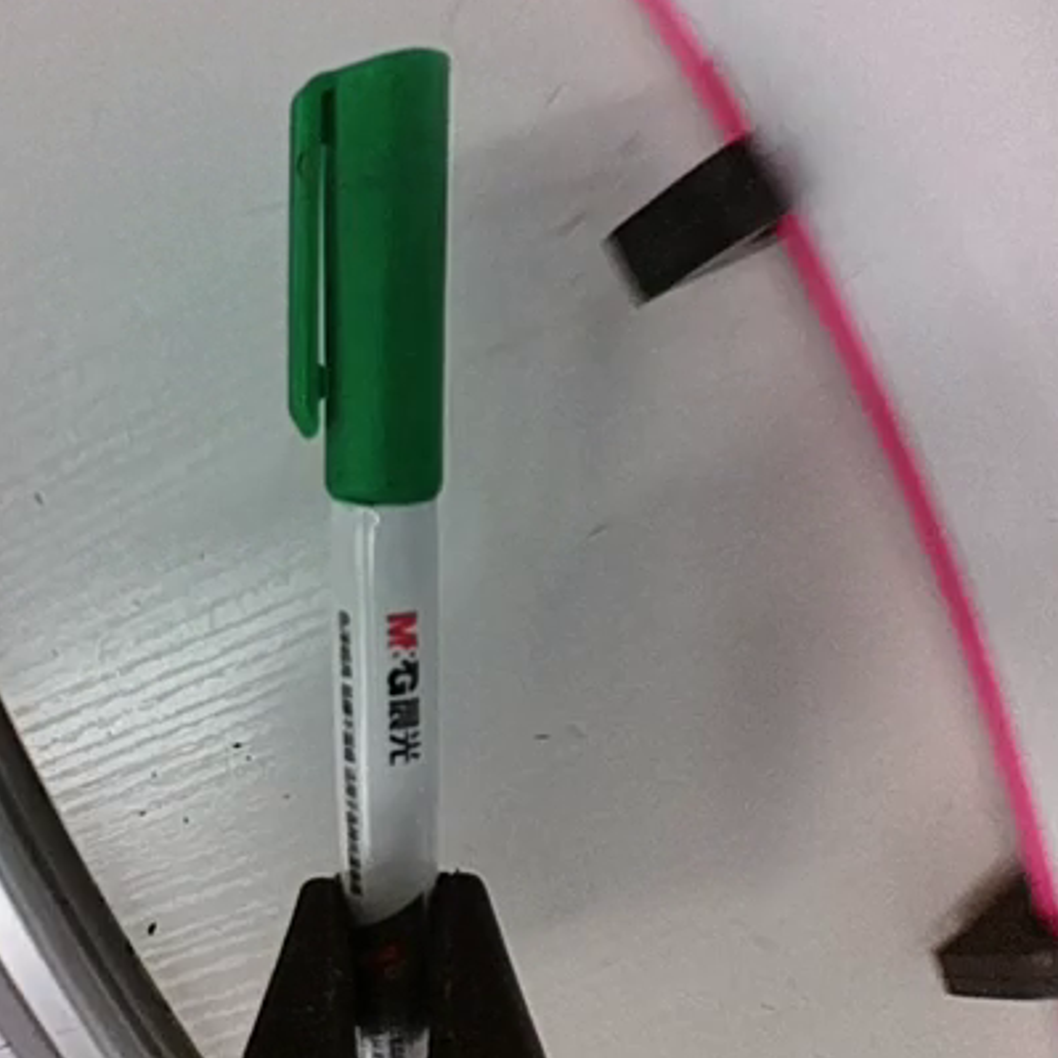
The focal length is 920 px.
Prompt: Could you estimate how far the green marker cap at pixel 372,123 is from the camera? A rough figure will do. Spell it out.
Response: eight centimetres

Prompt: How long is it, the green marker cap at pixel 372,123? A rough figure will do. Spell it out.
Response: four centimetres

